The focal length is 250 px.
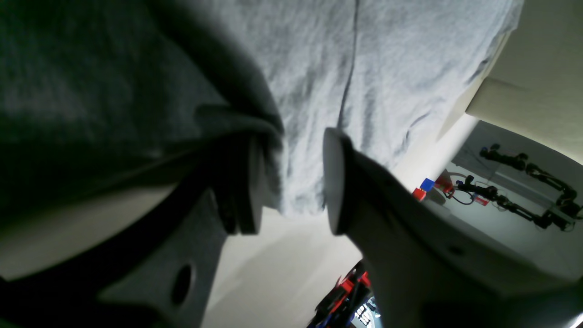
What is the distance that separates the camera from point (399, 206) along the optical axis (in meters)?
0.07

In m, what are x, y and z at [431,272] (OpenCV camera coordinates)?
(0.031, 0.024, 0.056)

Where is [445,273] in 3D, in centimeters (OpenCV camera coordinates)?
(3.2, 2.3, 5.2)

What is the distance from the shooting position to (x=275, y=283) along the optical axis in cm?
24.2

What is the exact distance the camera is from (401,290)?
0.220 feet

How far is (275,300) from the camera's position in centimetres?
28.1

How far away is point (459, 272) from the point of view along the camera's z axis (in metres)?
0.05

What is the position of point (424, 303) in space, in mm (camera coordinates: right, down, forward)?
(32, 33, 59)

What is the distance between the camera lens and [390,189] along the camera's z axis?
0.08 meters

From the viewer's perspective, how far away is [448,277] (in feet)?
0.17

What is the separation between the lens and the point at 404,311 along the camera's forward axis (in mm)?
67

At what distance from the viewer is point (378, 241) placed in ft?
0.25
